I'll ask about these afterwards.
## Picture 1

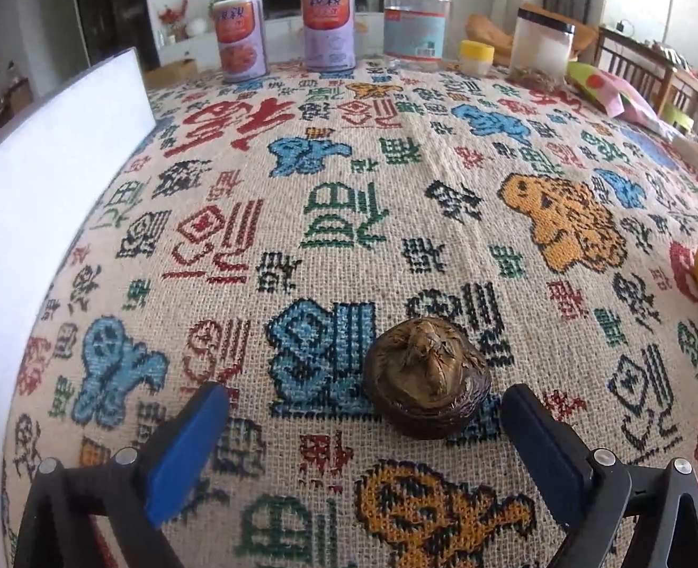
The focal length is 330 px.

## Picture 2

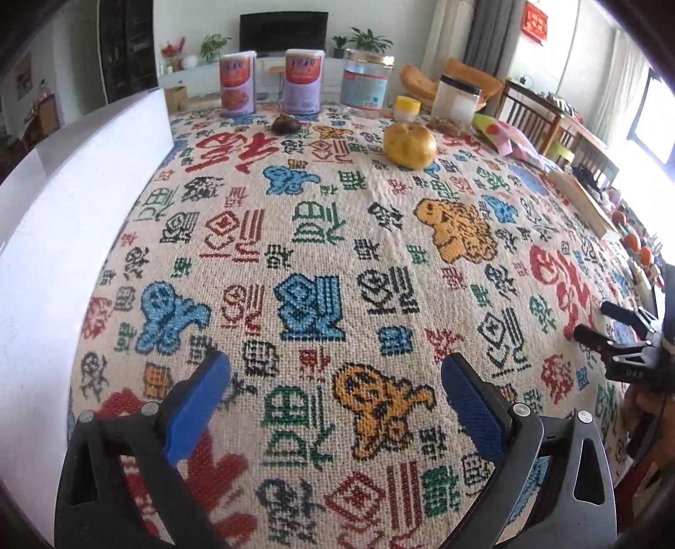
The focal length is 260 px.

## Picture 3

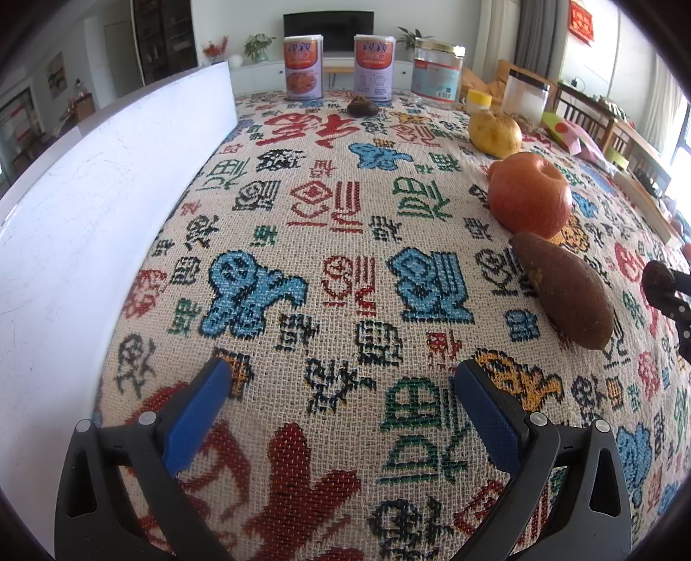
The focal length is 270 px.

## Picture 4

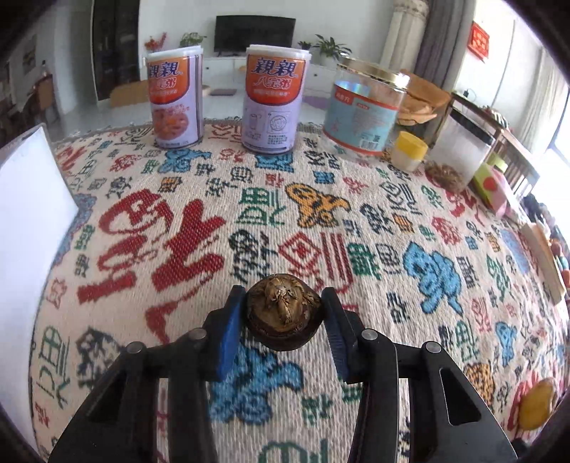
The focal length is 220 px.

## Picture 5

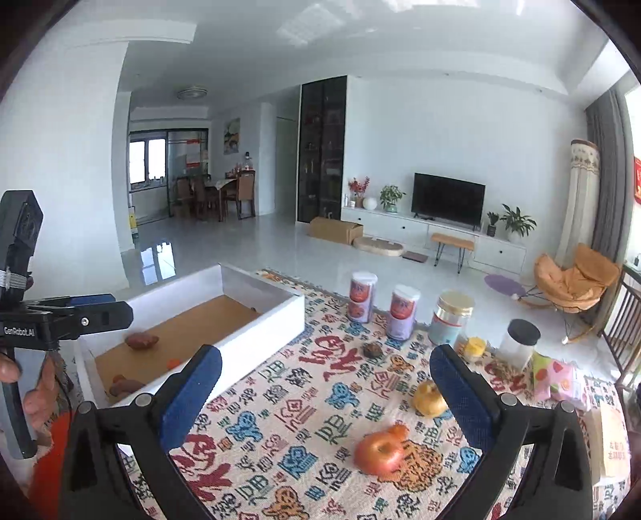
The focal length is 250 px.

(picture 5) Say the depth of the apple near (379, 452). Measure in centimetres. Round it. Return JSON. {"result_cm": 25}
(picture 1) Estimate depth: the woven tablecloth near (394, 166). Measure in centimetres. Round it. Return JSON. {"result_cm": 20}
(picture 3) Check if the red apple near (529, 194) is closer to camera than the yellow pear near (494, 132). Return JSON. {"result": true}
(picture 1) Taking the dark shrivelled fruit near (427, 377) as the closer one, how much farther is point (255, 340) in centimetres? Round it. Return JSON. {"result_cm": 4}
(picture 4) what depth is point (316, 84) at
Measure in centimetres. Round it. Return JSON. {"result_cm": 202}
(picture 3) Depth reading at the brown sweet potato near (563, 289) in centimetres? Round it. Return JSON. {"result_cm": 11}
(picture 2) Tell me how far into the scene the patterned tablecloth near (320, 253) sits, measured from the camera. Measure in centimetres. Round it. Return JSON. {"result_cm": 20}
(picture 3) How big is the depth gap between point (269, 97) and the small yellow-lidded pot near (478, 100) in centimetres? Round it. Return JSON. {"result_cm": 6}
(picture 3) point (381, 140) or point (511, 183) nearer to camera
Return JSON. {"result": "point (511, 183)"}
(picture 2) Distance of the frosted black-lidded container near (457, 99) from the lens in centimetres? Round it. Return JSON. {"result_cm": 36}
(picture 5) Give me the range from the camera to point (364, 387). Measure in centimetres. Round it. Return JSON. {"result_cm": 42}
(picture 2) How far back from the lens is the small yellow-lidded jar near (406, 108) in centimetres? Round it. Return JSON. {"result_cm": 39}
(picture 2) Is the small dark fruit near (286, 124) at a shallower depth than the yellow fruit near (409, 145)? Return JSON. {"result": false}
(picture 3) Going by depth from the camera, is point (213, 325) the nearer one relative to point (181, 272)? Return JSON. {"result": true}
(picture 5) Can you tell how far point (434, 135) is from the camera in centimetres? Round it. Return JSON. {"result_cm": 236}
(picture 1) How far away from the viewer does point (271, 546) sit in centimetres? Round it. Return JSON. {"result_cm": 8}
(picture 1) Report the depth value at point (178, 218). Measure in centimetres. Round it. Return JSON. {"result_cm": 18}
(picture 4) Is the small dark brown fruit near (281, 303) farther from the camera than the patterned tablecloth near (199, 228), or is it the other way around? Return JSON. {"result": "patterned tablecloth"}
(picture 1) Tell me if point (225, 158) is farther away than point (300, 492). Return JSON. {"result": true}
